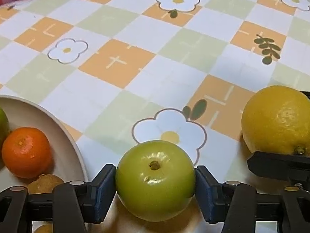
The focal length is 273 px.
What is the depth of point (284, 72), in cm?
25.1
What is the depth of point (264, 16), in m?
0.315
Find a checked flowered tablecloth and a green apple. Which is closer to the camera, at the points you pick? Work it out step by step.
Checked flowered tablecloth: at (123, 64), depth ≈ 26.1 cm
Green apple: at (155, 180), depth ≈ 13.3 cm
Comparison: 13.3 < 26.1
Answer: green apple
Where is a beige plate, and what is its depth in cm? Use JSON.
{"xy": [57, 132], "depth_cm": 18.5}
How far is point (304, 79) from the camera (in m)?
0.246
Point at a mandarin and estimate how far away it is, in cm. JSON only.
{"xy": [27, 152], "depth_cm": 16.8}
